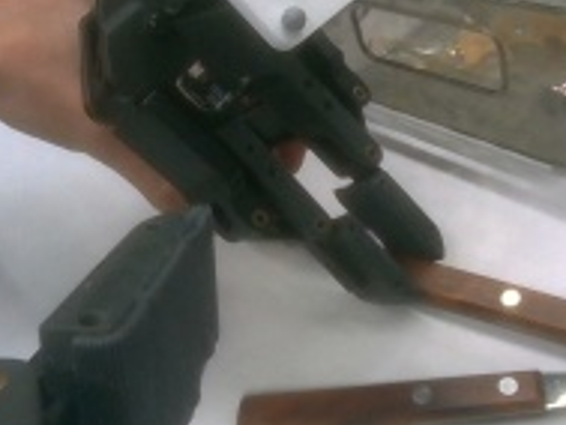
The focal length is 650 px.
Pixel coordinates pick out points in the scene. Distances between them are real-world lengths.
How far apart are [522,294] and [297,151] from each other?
0.096 m

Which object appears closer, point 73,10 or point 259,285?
point 73,10

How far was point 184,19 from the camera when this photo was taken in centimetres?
18.8

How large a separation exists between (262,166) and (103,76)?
54 millimetres

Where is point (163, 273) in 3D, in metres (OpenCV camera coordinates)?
(-0.014, 0.007, 0.081)

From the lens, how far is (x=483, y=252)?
24.7 centimetres

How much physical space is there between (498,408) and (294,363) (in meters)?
0.075

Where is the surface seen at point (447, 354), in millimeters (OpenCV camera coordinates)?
(57, 49, 219)

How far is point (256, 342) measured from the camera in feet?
0.819

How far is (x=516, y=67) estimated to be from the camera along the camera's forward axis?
0.246 m

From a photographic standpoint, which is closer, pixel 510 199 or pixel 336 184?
pixel 510 199

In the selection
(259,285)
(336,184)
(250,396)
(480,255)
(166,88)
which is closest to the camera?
(166,88)

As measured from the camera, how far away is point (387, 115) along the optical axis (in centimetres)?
33.1

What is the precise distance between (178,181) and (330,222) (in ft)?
0.169

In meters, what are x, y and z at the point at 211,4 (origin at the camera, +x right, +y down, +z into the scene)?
(-0.020, -0.059, 0.189)

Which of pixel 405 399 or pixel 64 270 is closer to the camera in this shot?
pixel 405 399

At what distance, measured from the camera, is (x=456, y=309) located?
0.226m

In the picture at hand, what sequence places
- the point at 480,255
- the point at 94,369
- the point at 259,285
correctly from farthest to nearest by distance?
the point at 259,285
the point at 480,255
the point at 94,369

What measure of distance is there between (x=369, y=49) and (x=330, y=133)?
0.102 m

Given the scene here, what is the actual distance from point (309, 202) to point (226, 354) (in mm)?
72

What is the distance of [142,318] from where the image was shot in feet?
0.240

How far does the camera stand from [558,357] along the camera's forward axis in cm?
20.6

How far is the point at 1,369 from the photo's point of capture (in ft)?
0.229
